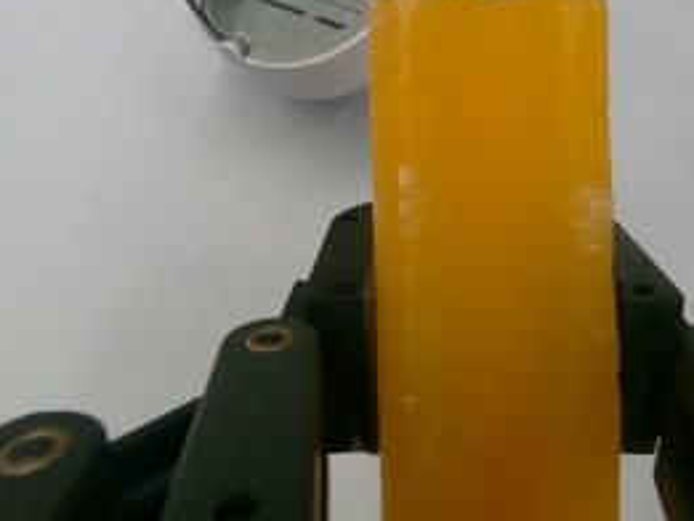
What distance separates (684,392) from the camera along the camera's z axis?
69 millimetres

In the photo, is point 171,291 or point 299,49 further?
point 171,291

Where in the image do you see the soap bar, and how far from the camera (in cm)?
(490, 280), 7.6 cm

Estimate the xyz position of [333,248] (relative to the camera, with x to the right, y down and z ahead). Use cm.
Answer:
(-0.2, -0.2, 9.8)

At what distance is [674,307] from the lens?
74mm

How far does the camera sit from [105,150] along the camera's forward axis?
260 millimetres

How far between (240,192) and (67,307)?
0.265ft

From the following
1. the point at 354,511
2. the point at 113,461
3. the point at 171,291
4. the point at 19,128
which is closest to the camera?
the point at 113,461

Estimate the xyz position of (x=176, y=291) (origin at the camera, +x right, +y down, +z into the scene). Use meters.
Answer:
(-0.065, 0.012, 0.238)

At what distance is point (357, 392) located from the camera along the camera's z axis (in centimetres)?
8.4

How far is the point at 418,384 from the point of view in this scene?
0.252 feet

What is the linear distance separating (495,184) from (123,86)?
232 mm

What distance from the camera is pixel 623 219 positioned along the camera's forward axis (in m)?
0.210

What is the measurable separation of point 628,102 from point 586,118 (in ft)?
0.563

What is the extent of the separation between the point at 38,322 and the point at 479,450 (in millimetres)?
218

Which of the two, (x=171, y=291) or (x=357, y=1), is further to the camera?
(x=171, y=291)

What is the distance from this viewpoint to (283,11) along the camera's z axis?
8.52 inches

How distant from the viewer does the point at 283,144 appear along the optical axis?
24.5 cm
